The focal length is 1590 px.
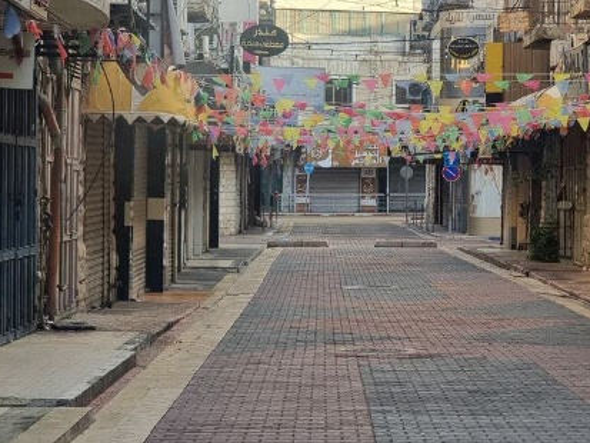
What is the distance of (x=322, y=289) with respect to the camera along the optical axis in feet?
94.0

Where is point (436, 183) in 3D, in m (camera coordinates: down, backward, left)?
(-1.66, -69.30, -6.17)

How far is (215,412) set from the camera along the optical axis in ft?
41.7

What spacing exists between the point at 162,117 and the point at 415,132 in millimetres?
25212

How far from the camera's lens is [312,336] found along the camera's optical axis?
1940cm

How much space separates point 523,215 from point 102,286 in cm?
2220

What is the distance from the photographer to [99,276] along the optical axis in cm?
2322

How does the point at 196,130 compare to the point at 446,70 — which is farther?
the point at 446,70

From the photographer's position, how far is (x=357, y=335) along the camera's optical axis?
1959cm

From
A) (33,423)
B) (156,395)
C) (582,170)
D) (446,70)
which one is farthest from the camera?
(446,70)

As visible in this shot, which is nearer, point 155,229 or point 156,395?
point 156,395

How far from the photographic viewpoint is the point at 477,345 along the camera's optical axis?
18260 millimetres

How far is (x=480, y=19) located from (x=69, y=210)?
39907 millimetres

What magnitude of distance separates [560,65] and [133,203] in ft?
45.2

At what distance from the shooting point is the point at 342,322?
21.5m

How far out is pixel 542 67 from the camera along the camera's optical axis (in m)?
42.4

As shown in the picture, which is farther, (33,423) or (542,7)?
(542,7)

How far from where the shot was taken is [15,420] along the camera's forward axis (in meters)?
11.7

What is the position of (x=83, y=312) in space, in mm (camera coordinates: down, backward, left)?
(1224, -21635, 2845)

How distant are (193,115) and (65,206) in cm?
624

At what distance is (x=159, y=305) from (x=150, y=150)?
137 inches

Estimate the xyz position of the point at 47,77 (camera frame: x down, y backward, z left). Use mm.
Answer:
(-1695, -19048, 2915)

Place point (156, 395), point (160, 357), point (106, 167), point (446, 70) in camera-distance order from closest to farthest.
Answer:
1. point (156, 395)
2. point (160, 357)
3. point (106, 167)
4. point (446, 70)
